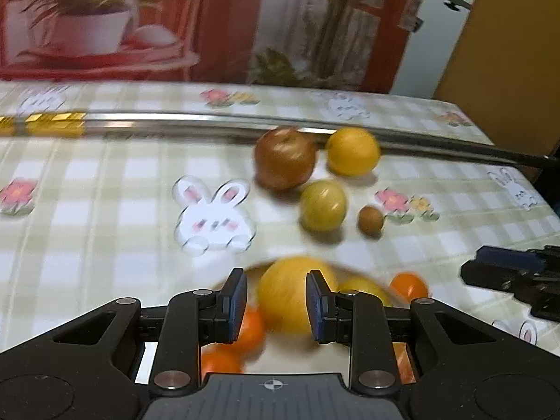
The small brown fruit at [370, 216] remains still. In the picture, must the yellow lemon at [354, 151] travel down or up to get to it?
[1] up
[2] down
[2]
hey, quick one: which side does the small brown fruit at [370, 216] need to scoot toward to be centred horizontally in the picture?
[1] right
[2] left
[2]
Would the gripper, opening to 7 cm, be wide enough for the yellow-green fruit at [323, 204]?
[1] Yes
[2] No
[1]
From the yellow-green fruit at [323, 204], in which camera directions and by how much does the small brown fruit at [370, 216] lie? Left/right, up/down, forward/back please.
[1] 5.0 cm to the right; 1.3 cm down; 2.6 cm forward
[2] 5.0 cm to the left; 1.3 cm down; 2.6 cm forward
[1]
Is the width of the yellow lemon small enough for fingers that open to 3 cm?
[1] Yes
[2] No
[2]
